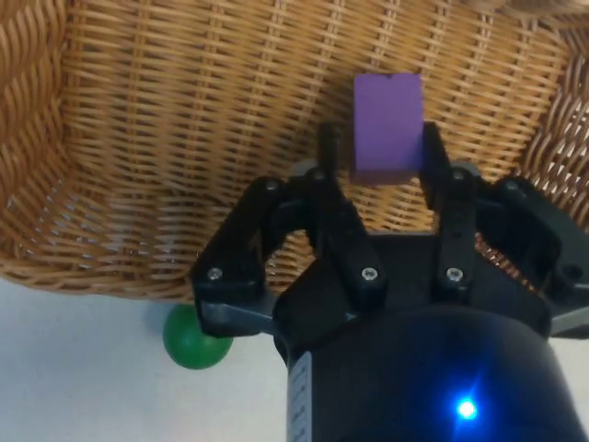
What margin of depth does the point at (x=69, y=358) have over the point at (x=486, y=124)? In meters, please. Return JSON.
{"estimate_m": 0.065}
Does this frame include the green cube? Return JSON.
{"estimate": false}
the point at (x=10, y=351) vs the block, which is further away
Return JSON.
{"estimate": "point at (x=10, y=351)"}
